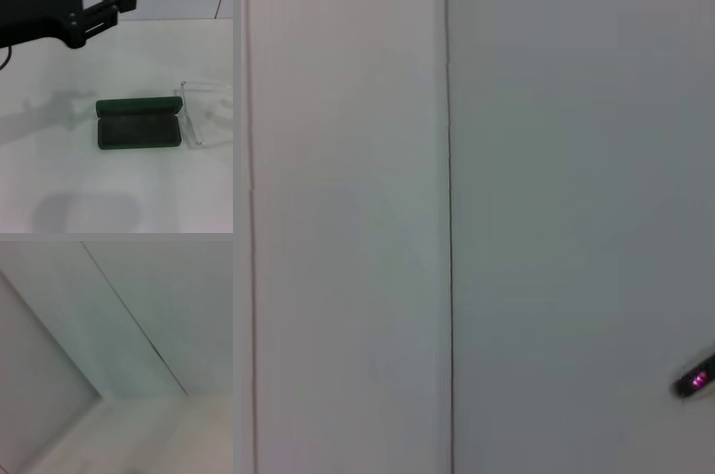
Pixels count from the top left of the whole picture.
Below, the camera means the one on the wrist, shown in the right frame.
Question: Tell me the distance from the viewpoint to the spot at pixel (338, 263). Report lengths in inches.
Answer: 24

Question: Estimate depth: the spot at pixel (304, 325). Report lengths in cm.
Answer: 57

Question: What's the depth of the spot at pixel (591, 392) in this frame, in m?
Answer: 0.78

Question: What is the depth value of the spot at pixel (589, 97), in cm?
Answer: 75

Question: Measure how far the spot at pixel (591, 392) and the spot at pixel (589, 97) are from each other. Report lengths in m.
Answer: 0.38

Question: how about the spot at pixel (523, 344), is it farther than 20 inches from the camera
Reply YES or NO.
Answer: YES

